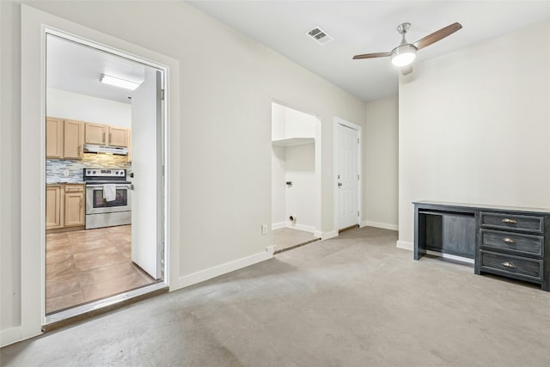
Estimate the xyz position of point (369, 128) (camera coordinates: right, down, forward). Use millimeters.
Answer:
(2231, -1304, 5363)

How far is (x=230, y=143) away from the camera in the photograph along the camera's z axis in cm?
269

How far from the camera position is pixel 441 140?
131 inches

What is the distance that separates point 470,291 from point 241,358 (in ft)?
7.45

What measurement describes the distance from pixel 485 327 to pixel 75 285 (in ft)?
11.6

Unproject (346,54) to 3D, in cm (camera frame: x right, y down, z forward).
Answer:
(105, -188, 331)

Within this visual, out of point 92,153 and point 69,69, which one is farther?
point 92,153

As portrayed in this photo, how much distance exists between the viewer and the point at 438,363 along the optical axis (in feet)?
4.35

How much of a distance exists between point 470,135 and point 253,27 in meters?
3.17

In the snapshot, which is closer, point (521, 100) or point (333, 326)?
point (333, 326)

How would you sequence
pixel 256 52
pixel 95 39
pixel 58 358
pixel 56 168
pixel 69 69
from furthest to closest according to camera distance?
pixel 56 168, pixel 69 69, pixel 256 52, pixel 95 39, pixel 58 358

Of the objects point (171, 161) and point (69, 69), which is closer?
point (171, 161)

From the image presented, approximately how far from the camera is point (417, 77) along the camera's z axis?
3.50m

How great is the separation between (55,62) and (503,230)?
21.0 ft

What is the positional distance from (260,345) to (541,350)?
5.82ft

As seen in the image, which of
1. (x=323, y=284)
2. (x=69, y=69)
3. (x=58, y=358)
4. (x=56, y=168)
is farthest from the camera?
(x=56, y=168)

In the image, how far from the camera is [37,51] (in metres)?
1.54

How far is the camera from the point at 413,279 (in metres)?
2.47

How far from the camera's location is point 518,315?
71.6 inches

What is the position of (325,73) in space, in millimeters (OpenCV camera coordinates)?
(866, -1895, 3898)

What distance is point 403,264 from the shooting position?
9.61 feet

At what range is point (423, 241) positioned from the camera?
328 cm

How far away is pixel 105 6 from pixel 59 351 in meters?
2.52
